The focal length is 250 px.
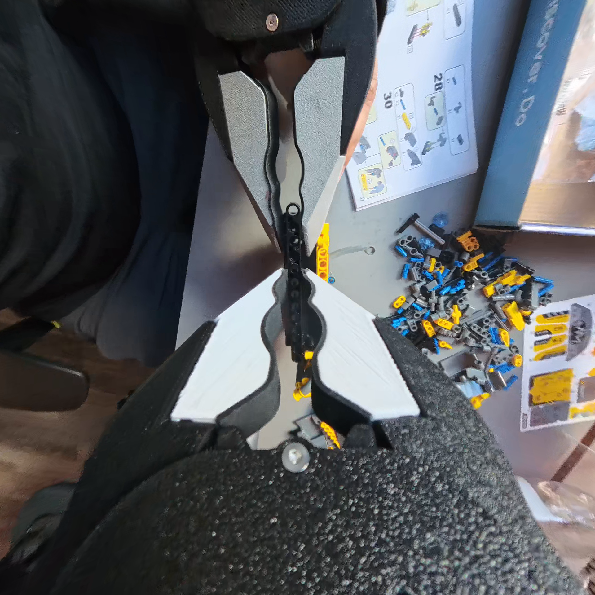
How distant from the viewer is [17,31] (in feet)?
0.662

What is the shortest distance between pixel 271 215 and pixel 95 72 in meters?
0.325

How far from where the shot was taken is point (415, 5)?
0.205 m

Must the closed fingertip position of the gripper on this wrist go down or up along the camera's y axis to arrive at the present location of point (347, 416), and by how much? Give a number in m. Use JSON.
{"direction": "down", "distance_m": 0.046}

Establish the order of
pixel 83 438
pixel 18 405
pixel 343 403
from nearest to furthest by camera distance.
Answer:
pixel 343 403
pixel 18 405
pixel 83 438

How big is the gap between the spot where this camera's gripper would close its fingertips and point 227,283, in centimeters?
15.5

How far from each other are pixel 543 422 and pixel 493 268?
252 mm

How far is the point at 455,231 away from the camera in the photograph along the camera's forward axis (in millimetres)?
269

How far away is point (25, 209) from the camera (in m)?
0.223

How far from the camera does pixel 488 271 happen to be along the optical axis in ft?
0.914

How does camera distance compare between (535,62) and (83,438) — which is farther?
(83,438)

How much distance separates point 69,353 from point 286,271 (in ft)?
4.425

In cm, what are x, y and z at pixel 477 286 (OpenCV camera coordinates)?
(20.8, -1.3, 28.9)

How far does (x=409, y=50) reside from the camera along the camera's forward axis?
0.713 feet

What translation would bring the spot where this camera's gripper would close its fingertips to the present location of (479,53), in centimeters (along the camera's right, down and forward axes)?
(16.4, -20.5, 7.1)

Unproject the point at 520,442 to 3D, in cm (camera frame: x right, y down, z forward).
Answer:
(32.1, 21.0, 35.9)

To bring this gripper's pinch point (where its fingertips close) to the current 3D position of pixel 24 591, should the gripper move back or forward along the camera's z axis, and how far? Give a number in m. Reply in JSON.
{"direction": "back", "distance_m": 0.113}

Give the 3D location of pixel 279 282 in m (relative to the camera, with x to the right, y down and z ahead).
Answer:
(-0.009, -0.007, 0.122)

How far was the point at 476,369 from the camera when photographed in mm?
313

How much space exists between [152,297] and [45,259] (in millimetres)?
140

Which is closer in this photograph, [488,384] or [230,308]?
[230,308]

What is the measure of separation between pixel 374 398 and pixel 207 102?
173mm

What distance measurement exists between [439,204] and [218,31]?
23.7 cm

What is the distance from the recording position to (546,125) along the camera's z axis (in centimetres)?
18.9

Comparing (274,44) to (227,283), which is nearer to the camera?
(274,44)

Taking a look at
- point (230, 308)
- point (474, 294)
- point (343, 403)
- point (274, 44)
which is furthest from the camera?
point (474, 294)

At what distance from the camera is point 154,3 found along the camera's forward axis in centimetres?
27.8
